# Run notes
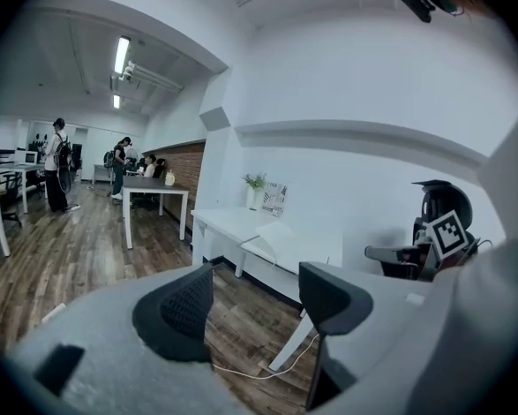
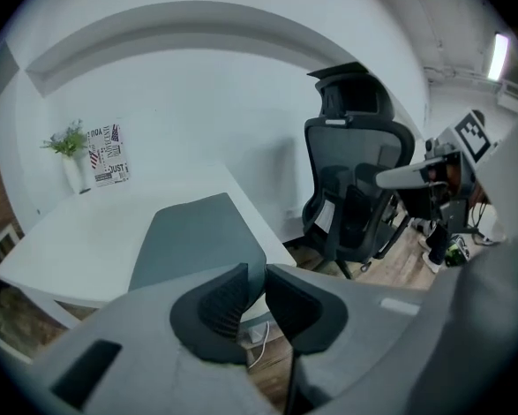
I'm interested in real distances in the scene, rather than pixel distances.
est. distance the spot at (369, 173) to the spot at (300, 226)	735 millimeters.
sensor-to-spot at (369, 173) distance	397 millimeters.
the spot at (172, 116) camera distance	443 millimeters.
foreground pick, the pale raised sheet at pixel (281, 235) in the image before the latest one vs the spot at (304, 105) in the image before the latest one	The pale raised sheet at pixel (281, 235) in the image before the latest one.
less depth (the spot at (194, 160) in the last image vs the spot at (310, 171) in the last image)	The spot at (194, 160) in the last image.
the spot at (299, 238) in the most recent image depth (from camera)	1109 millimeters.
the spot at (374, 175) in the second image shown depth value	383 millimeters.
